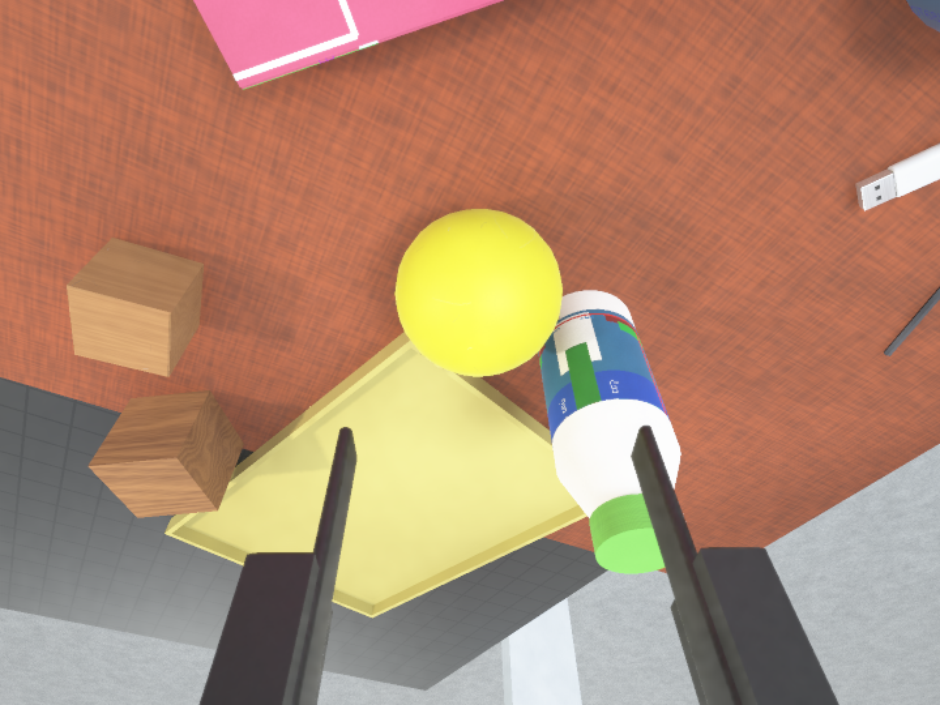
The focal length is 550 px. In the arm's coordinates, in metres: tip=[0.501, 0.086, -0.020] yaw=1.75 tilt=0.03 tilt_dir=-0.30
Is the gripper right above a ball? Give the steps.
Ball: pixel (478, 291)
Going straight down, the gripper lands at: (488, 314)
Gap right in the image ≈ -0.004 m
Gap up in the image ≈ 0.007 m
Image right, in the arm's axes = (cos(yaw), sin(yaw)) = (cos(1.75), sin(1.75)) = (-0.178, 0.984)
Image up, in the arm's axes = (-sin(yaw), cos(yaw)) = (-0.984, -0.178)
Move = gap right × image right + gap up × image up = -0.004 × (-0.178, 0.984) + 0.007 × (-0.984, -0.178) = (-0.006, -0.005) m
New position = tip + move = (0.501, 0.086) + (-0.006, -0.005) = (0.495, 0.081) m
Length of the move = √((-0.006)² + (-0.005)²) = 0.008 m
Lined up (within 0.02 m)? 0.008 < 0.02, so yes
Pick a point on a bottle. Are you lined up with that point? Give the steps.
Bottle: pixel (605, 424)
Going straight down, the gripper lands at: (488, 314)
Gap right in the image ≈ 0.043 m
Gap up in the image ≈ -0.035 m
Image right, in the arm's axes = (cos(yaw), sin(yaw)) = (cos(1.75), sin(1.75)) = (-0.178, 0.984)
Image up, in the arm's axes = (-sin(yaw), cos(yaw)) = (-0.984, -0.178)
Move = gap right × image right + gap up × image up = 0.043 × (-0.178, 0.984) + (-0.035) × (-0.984, -0.178) = (0.027, 0.049) m
New position = tip + move = (0.501, 0.086) + (0.027, 0.049) = (0.528, 0.135) m
Length of the move = √(0.027² + 0.049²) = 0.056 m
Lined up (within 0.02 m)? 0.056 ≥ 0.02, so no
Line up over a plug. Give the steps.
Plug: pixel (900, 178)
Going straight down, the gripper lands at: (488, 314)
Gap right in the image ≈ 0.164 m
Gap up in the image ≈ 0.027 m
Image right, in the arm's axes = (cos(yaw), sin(yaw)) = (cos(1.75), sin(1.75)) = (-0.178, 0.984)
Image up, in the arm's axes = (-sin(yaw), cos(yaw)) = (-0.984, -0.178)
Move = gap right × image right + gap up × image up = 0.164 × (-0.178, 0.984) + 0.027 × (-0.984, -0.178) = (-0.056, 0.157) m
New position = tip + move = (0.501, 0.086) + (-0.056, 0.157) = (0.445, 0.243) m
Length of the move = √((-0.056)² + 0.157²) = 0.167 m
Lined up already (within 0.02 m)? 0.167 ≥ 0.02, so no
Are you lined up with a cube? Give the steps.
Cube: pixel (135, 307)
Going straight down, the gripper lands at: (488, 314)
Gap right in the image ≈ -0.139 m
Gap up in the image ≈ -0.017 m
Image right, in the arm's axes = (cos(yaw), sin(yaw)) = (cos(1.75), sin(1.75)) = (-0.178, 0.984)
Image up, in the arm's axes = (-sin(yaw), cos(yaw)) = (-0.984, -0.178)
Move = gap right × image right + gap up × image up = -0.139 × (-0.178, 0.984) + (-0.017) × (-0.984, -0.178) = (0.041, -0.134) m
New position = tip + move = (0.501, 0.086) + (0.041, -0.134) = (0.542, -0.048) m
Length of the move = √(0.041² + (-0.134)²) = 0.140 m
Lined up (within 0.02 m)? 0.140 ≥ 0.02, so no
